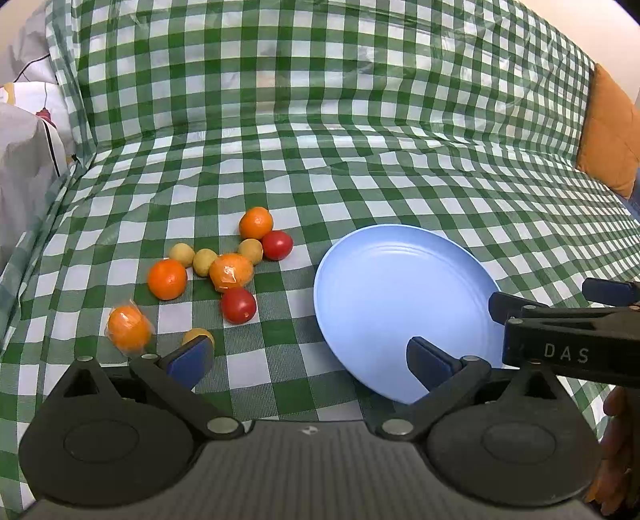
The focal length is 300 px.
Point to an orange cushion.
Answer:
(610, 132)

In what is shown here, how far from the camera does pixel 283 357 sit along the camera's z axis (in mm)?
234

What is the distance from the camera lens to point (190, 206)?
34.0cm

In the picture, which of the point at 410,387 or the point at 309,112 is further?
the point at 309,112

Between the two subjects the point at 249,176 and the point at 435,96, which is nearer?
the point at 249,176

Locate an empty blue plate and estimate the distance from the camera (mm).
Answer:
[400,296], 286 mm

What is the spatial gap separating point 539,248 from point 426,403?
454 mm

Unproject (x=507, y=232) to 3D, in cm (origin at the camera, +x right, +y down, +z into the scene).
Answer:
(30.0, -5.3, 38.4)

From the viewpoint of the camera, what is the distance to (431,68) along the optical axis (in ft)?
1.553

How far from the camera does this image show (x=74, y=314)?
223mm

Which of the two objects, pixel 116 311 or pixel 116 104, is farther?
pixel 116 104

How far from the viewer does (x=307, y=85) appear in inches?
18.31

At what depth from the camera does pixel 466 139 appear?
1.896 feet

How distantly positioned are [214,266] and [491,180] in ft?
1.672

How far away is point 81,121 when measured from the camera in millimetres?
335

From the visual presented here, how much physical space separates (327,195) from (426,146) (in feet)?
0.863

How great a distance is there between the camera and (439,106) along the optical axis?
539 millimetres

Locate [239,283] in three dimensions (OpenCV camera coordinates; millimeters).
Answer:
(-65, 14, 261)

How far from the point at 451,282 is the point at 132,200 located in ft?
1.325
